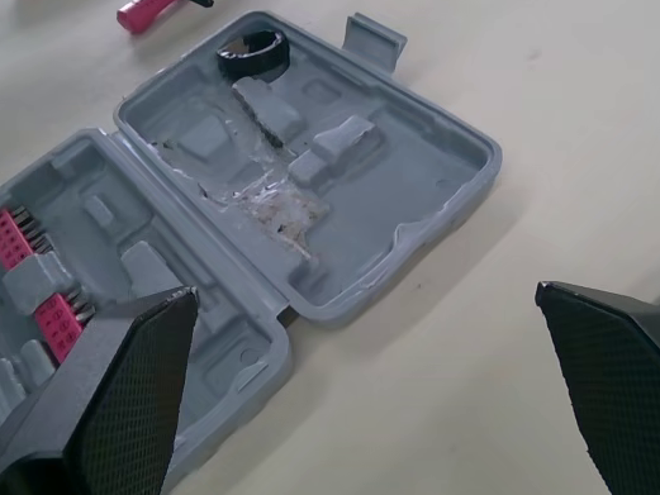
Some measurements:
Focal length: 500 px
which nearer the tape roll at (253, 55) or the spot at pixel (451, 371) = The spot at pixel (451, 371).
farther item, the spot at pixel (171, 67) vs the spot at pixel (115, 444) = The spot at pixel (171, 67).
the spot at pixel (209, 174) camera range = 0.28 meters.
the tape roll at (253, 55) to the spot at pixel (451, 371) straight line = 0.21 meters.
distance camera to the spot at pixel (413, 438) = 0.19 meters.
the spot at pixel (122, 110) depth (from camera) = 0.30 meters.
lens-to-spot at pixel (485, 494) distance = 0.18 meters.
